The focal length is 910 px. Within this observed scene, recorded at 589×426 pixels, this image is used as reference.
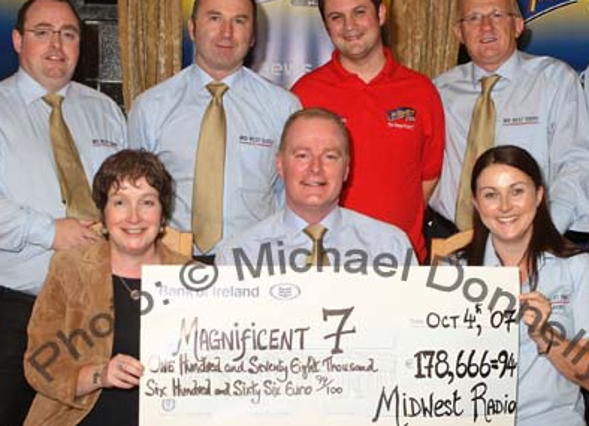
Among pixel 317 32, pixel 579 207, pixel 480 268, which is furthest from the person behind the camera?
pixel 317 32

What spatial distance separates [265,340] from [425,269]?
1.57ft

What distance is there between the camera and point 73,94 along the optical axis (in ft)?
11.1

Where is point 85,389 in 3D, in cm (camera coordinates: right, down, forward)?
(-58, 49, 258)

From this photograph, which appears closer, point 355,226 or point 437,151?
point 355,226

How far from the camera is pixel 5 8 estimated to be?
3.88m

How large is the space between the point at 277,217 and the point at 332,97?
90 cm

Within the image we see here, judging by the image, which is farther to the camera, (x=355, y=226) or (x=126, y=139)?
(x=126, y=139)

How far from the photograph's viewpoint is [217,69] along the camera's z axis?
3.41m

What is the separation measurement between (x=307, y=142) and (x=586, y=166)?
113 centimetres

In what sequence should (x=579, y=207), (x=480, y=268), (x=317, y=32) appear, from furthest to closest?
(x=317, y=32) → (x=579, y=207) → (x=480, y=268)

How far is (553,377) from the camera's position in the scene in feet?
8.51

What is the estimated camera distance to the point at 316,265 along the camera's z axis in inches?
107

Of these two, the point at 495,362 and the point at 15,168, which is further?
the point at 15,168

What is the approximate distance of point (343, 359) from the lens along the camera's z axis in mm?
2491

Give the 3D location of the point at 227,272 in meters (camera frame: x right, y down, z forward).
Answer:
(-0.18, 0.16, 2.49)

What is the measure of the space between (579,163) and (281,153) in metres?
1.16

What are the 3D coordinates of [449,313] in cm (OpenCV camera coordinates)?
(43, 28, 249)

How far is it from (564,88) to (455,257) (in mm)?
926

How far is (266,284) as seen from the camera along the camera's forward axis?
249 centimetres

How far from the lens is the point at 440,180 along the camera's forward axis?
3767 millimetres

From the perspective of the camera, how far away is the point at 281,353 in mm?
2489

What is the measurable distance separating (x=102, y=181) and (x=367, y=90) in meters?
1.30
